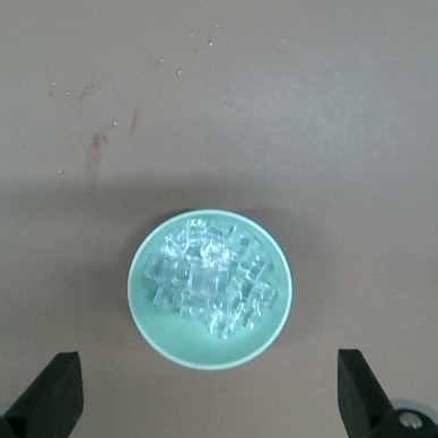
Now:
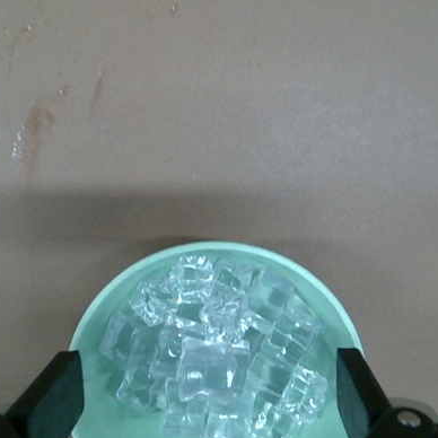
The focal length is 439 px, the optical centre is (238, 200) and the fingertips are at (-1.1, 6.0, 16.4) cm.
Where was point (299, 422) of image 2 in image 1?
[259, 313]
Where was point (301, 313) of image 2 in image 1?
[259, 250]
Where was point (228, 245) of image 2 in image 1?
[215, 211]
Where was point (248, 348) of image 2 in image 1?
[228, 270]
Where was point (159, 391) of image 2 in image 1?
[178, 297]
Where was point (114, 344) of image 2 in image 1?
[152, 271]
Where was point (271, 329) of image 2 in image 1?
[241, 260]
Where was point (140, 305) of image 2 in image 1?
[165, 248]
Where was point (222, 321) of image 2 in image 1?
[213, 255]
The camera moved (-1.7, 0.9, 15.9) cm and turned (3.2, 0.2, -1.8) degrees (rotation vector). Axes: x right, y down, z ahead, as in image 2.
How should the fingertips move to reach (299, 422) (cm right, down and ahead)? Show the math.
In image 1: (259, 313)
Lens distortion: small
Corrected for the turn = (259, 313) rotated by (-3.2, -0.2, 1.8) degrees = (254, 340)
Parallax in y = 340 - 422 = -82 px
Pixels from centre = 340 - 200 = 140 px
Depth = (focal length · move down - pixels from centre · move ahead) / parallax = (439 · 0.9 - 140 · 15.9) / (-82) = (395.1 - 2226) / (-82) = -1830.9 / (-82) = 22.3 cm
Right of the camera ≈ 3.2 cm
Down from the camera ≈ 11.4 cm
From the fingertips = (right, down, depth) - fingertips = (3.2, 11.4, 22.3) - (-1.1, 6.0, 16.4) = (4.3, 5.4, 5.9) cm
If I closed now, would that point be between the fingertips? no
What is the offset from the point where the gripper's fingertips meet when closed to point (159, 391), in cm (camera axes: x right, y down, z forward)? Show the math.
In image 1: (178, 297)
Lens distortion: small
Corrected for the turn = (178, 297) rotated by (-3.2, -0.2, 1.8) degrees = (172, 321)
Parallax in y = 321 - 391 = -70 px
Pixels from centre = 321 - 200 = 121 px
Depth = (focal length · move down - pixels from centre · move ahead) / parallax = (439 · 0.9 - 121 · 15.9) / (-70) = (395.1 - 1923.9) / (-70) = -1528.8 / (-70) = 21.8 cm
Right of the camera = (x - centre x) · depth / focal length = (159 - 238) · 21.8 / 439 = -3.9 cm
Down from the camera = (y - centre y) · depth / focal length = (391 - 200) · 21.8 / 439 = 9.5 cm
From the fingertips = (right, down, depth) - fingertips = (-3.9, 9.5, 21.8) - (-1.1, 6.0, 16.4) = (-2.8, 3.5, 5.4) cm
If I closed now, would that point be between the fingertips? no
